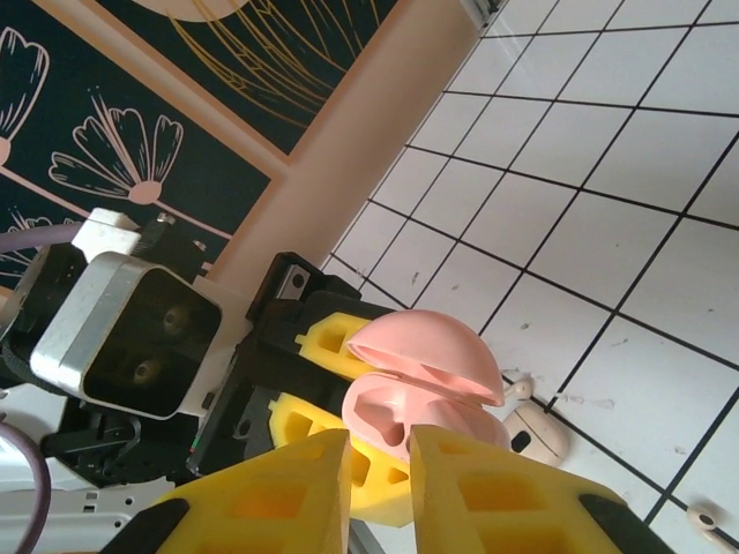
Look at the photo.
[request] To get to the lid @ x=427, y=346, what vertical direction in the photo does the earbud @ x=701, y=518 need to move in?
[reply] up
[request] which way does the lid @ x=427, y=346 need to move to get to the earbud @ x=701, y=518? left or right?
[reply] right
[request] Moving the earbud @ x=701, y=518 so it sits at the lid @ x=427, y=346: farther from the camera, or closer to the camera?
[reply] closer
